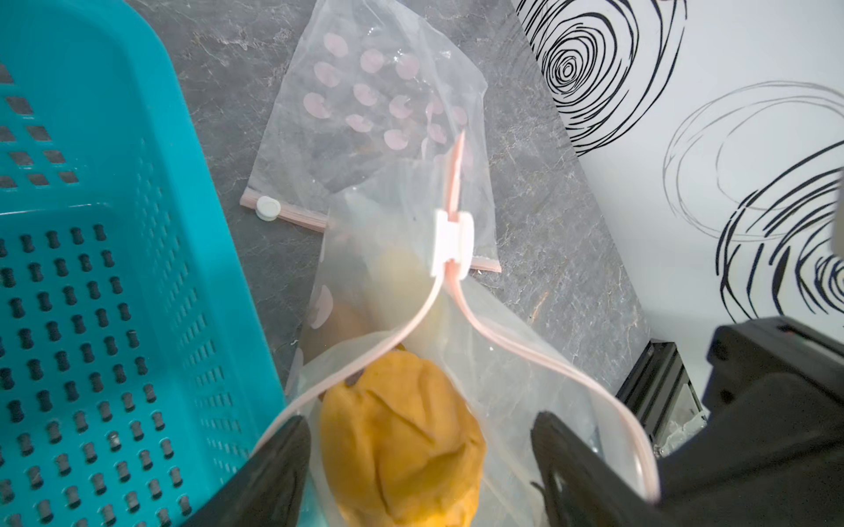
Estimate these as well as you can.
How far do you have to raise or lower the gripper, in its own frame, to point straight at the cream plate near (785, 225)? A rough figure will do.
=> The camera can't see the cream plate from here.
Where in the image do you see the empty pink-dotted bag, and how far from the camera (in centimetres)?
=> (366, 114), 30 cm
